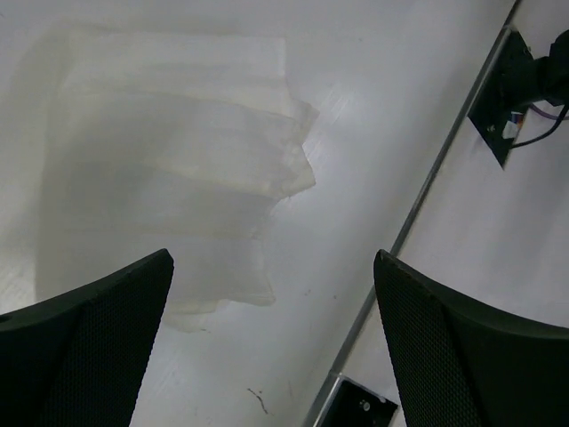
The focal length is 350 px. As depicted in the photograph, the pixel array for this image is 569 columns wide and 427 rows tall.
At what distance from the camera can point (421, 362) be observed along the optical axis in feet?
0.312

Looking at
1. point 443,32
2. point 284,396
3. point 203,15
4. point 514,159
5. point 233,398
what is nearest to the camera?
point 203,15

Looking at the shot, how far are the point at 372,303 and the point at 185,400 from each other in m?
0.242

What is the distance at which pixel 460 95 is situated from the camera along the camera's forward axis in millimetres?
517

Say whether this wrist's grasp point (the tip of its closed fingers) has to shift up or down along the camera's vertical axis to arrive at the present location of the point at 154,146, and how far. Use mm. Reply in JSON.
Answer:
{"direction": "up", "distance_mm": 78}

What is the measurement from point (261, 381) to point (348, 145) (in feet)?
0.923

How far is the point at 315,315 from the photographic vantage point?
15.76 inches

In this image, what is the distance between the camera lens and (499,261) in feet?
1.893

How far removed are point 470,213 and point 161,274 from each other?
0.518m

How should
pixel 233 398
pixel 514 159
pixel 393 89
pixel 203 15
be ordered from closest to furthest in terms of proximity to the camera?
pixel 203 15 < pixel 233 398 < pixel 393 89 < pixel 514 159

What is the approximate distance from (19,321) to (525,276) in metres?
0.737

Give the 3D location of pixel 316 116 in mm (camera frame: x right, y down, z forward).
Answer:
(36, -112, 392)

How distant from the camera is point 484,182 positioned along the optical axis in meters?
0.546

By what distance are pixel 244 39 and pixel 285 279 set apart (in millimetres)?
239

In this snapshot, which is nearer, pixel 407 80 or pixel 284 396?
pixel 284 396

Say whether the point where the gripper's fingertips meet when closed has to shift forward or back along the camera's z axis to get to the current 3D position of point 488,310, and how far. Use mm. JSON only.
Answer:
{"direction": "back", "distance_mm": 66}

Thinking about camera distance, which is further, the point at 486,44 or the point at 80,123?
the point at 486,44

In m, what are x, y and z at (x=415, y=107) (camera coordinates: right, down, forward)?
(0.177, -0.148, 0.470)

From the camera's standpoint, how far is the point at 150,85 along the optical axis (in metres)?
0.301

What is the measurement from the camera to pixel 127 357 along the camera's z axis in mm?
107

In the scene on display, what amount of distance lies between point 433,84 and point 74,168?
0.456m

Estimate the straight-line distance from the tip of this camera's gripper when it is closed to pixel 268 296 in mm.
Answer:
230

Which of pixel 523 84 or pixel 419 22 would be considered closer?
pixel 419 22

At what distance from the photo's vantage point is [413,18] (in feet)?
1.519

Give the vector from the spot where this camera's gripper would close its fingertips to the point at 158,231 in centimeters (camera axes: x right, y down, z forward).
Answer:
(-10.6, -0.3, 16.0)

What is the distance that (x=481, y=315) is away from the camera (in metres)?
0.080

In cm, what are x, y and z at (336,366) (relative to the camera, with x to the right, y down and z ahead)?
(6.2, 17.9, 41.7)
